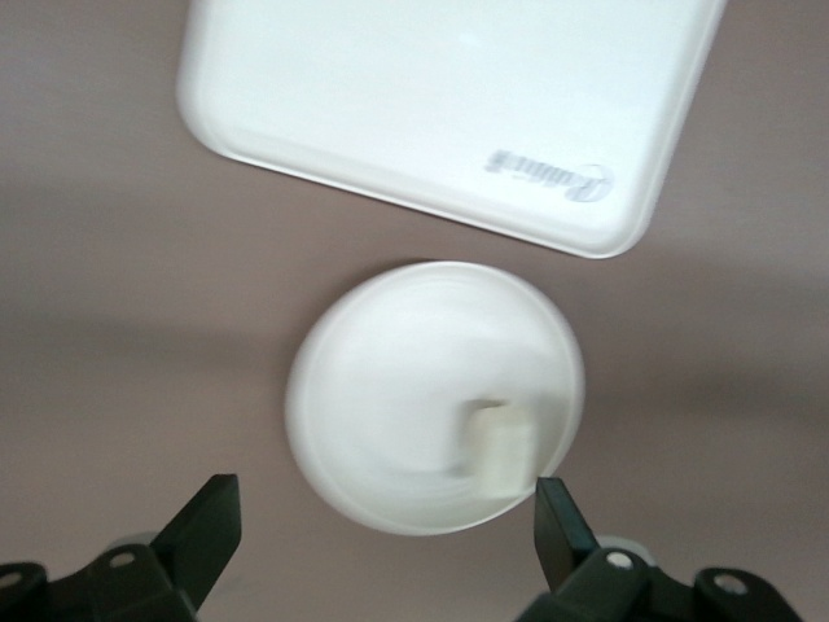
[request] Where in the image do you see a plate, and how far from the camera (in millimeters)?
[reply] (389, 389), 355 mm
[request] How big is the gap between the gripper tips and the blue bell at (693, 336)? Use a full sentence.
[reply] I don't see the blue bell anywhere in the frame.
